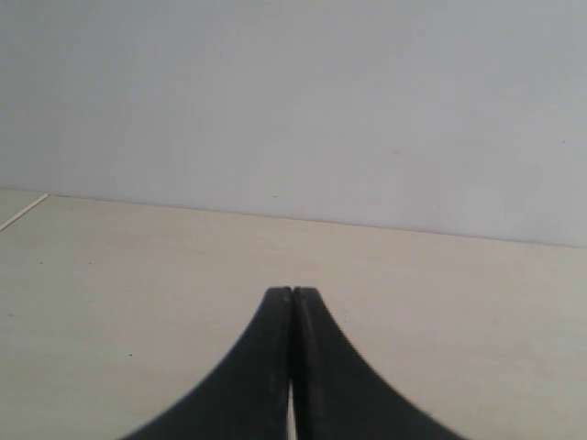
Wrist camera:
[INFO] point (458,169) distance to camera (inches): 25.2
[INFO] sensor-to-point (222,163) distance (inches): 26.0
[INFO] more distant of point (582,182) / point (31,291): point (582,182)
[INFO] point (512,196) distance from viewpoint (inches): 25.8
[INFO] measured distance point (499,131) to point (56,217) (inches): 24.3
